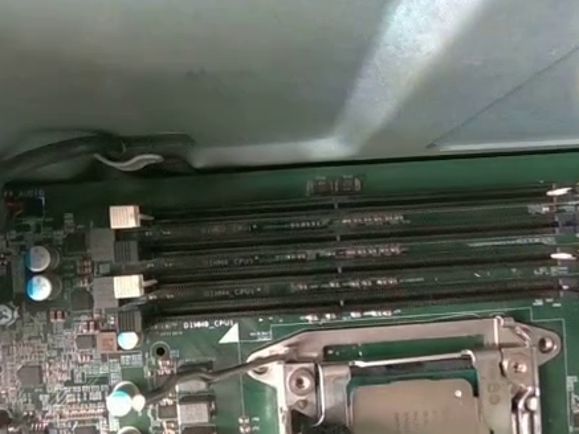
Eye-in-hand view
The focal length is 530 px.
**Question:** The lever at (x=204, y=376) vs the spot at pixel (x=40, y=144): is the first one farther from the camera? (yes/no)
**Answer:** yes

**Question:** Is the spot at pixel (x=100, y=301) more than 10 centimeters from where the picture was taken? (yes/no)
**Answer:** yes

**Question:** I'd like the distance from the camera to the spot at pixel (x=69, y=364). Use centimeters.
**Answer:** 16.8 centimeters from the camera.

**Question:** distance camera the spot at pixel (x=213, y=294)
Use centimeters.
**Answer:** It's roughly 16.8 centimeters from the lens.

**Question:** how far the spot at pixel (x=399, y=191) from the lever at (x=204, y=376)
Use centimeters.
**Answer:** About 8.6 centimeters apart.

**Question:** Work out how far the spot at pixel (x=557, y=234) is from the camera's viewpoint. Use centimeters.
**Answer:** I'd estimate 16.6 centimeters.

